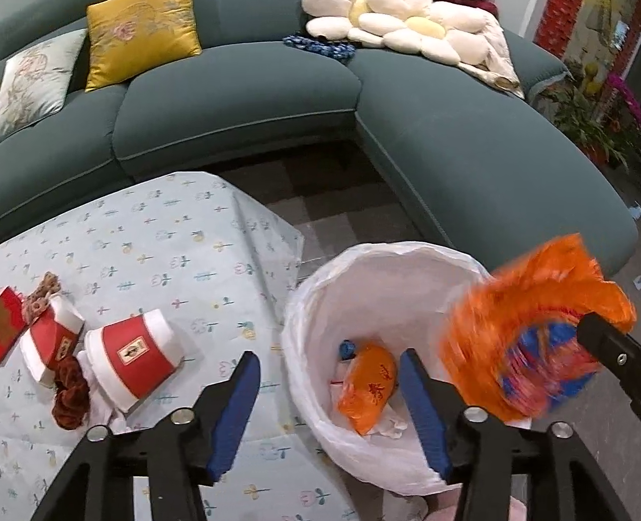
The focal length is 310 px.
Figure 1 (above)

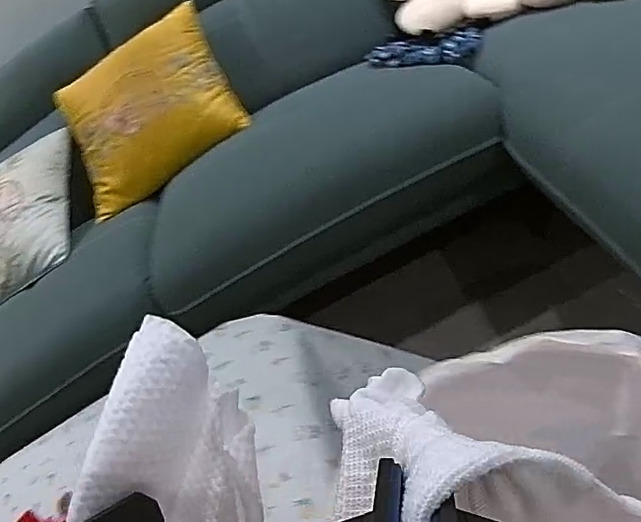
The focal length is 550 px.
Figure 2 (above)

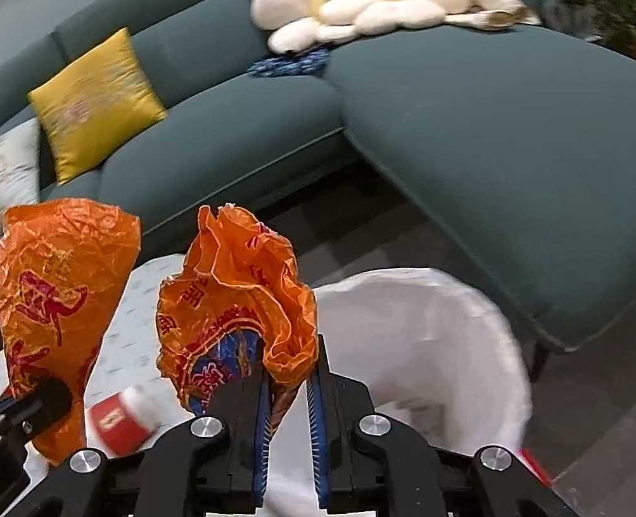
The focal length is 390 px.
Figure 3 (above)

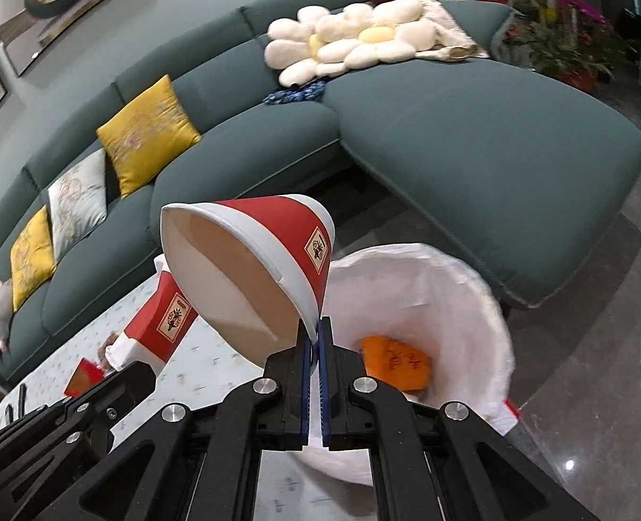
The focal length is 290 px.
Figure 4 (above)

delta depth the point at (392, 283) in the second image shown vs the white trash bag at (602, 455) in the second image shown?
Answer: 864 millimeters
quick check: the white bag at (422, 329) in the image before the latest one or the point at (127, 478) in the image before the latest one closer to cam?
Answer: the point at (127, 478) in the image before the latest one
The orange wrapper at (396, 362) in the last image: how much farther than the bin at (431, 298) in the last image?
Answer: 81 millimeters
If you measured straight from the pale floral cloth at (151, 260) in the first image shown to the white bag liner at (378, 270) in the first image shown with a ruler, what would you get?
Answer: 260 millimeters
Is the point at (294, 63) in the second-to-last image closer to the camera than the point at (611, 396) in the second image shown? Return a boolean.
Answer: false
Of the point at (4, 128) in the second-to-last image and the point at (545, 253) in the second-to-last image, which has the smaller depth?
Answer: the point at (545, 253) in the second-to-last image
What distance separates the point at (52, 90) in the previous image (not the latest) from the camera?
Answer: 1033 millimeters
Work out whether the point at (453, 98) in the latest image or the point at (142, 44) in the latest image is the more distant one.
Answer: the point at (142, 44) in the latest image
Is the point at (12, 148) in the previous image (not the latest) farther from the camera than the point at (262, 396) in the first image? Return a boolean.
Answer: true
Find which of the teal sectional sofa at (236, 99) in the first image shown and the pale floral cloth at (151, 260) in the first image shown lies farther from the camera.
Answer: the teal sectional sofa
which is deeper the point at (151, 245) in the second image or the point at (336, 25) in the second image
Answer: the point at (336, 25) in the second image
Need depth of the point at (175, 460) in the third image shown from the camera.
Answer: 64 millimeters
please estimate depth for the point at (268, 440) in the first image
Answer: 225 millimeters
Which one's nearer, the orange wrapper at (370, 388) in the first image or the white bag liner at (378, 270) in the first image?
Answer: the white bag liner
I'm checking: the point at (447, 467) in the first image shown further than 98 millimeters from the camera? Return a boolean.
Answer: false
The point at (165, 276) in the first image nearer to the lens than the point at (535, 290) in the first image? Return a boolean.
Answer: false
